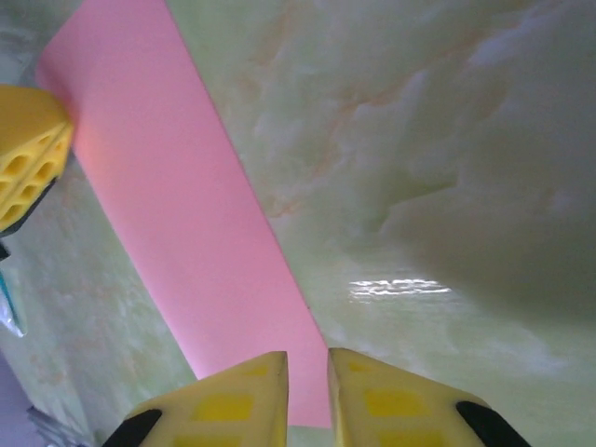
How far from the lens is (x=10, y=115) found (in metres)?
0.134

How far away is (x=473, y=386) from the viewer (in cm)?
11.0

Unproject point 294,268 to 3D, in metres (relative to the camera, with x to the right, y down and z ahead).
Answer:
(-0.002, 0.016, 0.133)

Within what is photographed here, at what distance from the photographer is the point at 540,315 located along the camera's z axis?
91 mm

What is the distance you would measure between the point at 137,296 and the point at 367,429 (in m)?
0.191

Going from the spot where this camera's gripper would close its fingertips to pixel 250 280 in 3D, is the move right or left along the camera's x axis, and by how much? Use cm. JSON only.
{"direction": "left", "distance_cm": 2.3}

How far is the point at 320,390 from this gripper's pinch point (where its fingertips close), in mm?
67

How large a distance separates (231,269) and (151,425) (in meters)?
0.095

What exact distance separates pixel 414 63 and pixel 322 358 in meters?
0.109

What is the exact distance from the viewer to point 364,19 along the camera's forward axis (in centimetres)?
8.8

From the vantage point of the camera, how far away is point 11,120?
13.4 centimetres

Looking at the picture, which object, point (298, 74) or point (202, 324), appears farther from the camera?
point (202, 324)

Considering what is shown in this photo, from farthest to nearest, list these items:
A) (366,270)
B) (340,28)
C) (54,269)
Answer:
1. (54,269)
2. (366,270)
3. (340,28)

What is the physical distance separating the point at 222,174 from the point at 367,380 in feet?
0.299

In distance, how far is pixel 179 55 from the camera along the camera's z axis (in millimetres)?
125

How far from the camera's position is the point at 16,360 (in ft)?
1.652

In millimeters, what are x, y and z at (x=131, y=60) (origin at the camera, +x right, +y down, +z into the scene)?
(-66, -64, 140)

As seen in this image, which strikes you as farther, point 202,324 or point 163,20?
point 202,324

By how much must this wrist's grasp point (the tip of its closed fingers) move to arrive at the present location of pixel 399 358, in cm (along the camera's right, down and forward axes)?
(3.1, 0.9, 2.9)

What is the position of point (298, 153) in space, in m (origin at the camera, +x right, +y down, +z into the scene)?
(-0.001, -0.022, 0.113)

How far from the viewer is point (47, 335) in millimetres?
362

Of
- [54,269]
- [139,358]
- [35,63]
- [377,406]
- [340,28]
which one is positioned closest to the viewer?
[377,406]

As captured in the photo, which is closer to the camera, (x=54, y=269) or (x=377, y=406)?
(x=377, y=406)

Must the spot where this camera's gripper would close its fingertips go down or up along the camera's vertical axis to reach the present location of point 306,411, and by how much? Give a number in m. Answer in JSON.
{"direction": "down", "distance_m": 0.047}

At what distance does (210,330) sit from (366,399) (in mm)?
127

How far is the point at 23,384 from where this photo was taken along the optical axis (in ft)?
1.771
